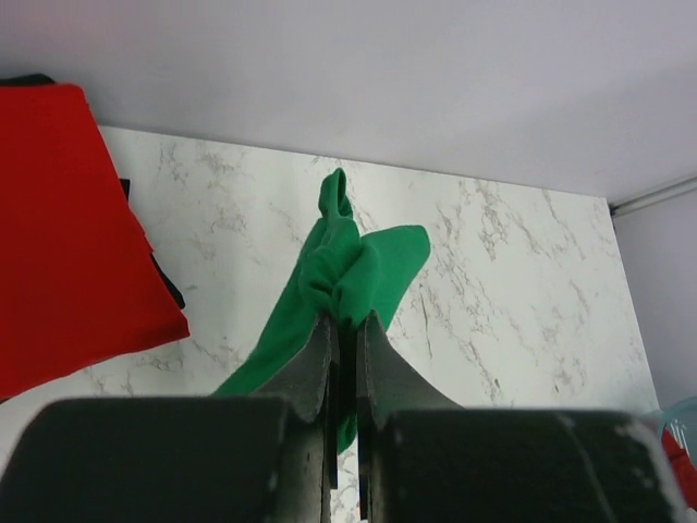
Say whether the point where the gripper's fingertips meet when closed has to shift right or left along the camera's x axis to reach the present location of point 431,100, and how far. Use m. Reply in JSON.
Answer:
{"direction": "right", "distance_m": 0.086}

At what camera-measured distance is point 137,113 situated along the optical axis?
42.7 centimetres

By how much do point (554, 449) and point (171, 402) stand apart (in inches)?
1.17

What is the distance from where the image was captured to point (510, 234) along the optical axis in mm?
698

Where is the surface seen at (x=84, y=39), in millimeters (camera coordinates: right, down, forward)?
(-210, -174, 328)

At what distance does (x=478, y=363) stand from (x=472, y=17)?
43.0cm

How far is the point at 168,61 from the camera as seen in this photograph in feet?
1.19

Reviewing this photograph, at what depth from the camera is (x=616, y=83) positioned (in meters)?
0.47

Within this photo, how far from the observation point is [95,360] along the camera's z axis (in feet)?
0.99

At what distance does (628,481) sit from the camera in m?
0.03

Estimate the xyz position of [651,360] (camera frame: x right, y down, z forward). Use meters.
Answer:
(0.602, 0.196, 0.854)

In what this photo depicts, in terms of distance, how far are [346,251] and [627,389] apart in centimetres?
80.7

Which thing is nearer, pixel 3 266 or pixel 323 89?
pixel 3 266

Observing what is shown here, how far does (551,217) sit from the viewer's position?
2.505 feet

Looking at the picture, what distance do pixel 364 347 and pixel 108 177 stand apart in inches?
12.43

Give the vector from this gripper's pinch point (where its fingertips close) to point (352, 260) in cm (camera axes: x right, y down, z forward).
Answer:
(0.1, -1.9, 0.1)

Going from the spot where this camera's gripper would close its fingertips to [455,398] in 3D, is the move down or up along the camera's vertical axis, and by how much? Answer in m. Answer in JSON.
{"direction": "down", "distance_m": 0.160}

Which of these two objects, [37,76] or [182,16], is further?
[37,76]

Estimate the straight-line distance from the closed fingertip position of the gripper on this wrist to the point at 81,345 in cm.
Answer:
24.9

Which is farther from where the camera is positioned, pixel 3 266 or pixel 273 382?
pixel 3 266

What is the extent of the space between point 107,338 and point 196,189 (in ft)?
0.67

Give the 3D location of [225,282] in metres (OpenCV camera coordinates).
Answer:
(-0.137, 0.021, 0.454)

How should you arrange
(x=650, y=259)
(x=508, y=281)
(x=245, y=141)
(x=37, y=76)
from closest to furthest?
(x=37, y=76)
(x=245, y=141)
(x=508, y=281)
(x=650, y=259)

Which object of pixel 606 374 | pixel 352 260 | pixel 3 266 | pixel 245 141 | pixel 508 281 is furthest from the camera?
pixel 606 374

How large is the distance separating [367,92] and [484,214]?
12.74 inches

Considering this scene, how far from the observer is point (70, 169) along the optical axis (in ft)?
1.06

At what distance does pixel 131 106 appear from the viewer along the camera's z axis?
414 millimetres
